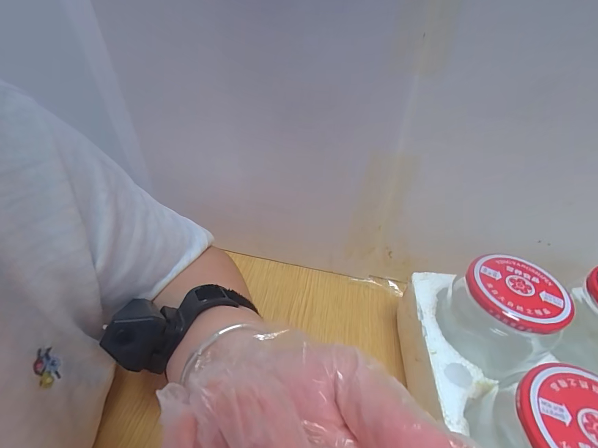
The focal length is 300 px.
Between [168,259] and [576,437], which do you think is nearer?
[576,437]

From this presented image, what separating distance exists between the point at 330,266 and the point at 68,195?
0.303 metres

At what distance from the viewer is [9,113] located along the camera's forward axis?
15.0 cm

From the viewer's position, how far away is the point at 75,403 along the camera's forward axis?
0.697ft

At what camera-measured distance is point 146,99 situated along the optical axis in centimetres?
39.5

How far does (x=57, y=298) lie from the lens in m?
0.183

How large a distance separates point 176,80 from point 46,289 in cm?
26.3

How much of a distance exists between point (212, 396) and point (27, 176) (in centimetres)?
15.2

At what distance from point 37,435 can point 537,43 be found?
43.0cm

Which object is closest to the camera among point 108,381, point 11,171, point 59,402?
point 11,171

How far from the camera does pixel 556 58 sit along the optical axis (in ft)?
0.778

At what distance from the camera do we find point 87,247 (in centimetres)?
18.4

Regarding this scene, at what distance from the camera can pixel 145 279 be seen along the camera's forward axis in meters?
0.241

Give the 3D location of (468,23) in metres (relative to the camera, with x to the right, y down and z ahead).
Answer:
(0.112, -0.132, 0.198)

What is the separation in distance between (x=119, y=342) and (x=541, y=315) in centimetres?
28.2

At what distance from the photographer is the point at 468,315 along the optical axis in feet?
0.845

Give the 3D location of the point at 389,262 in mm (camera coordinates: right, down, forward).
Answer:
(114, 49, 379)

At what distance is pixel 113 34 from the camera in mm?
334

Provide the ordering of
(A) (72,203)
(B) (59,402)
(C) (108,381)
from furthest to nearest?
(C) (108,381) > (B) (59,402) > (A) (72,203)

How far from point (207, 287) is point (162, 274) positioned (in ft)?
0.153

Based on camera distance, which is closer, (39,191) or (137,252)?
(39,191)

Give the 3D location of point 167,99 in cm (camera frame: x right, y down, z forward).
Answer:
(-16.7, -15.8, 38.1)

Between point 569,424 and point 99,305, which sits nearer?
point 569,424
